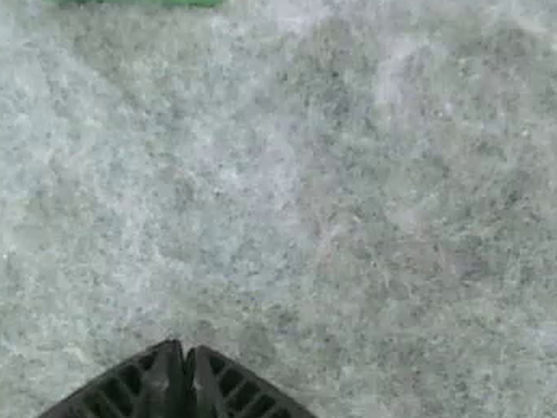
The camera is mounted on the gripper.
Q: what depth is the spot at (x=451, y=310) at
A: Around 0.142 metres.
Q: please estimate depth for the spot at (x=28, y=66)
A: Around 0.126 metres.
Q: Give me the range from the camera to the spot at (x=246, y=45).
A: Around 0.136 metres.
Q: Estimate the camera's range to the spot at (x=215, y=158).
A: Around 0.133 metres.
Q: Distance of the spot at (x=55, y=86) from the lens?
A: Around 0.127 metres.
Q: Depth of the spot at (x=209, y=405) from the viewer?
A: Around 0.111 metres.
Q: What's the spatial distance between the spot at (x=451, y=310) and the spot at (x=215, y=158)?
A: Around 0.054 metres.
